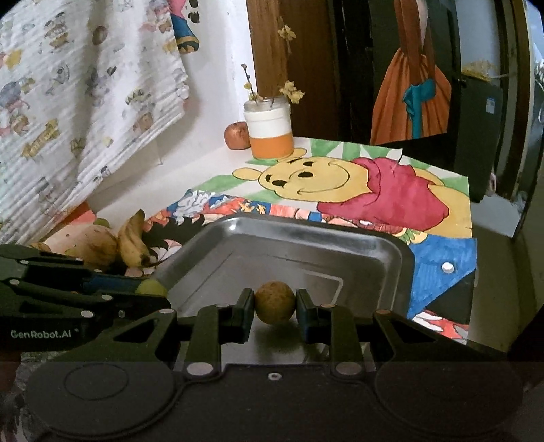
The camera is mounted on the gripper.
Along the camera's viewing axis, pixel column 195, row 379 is 5.0 cm out.
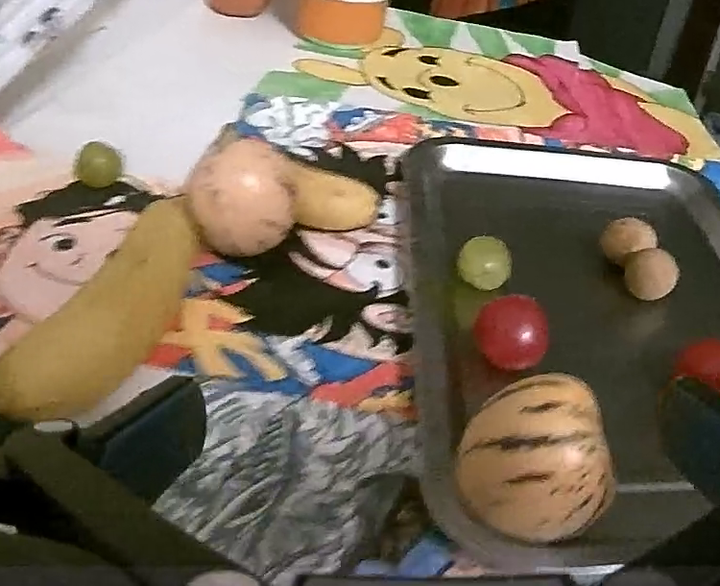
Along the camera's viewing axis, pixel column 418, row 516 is 23.0 cm out.
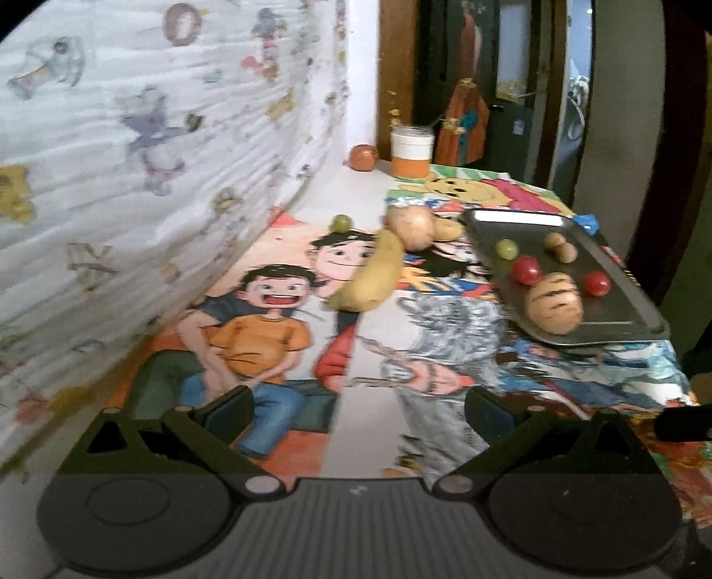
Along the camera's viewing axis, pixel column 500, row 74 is 182.4 cm out.
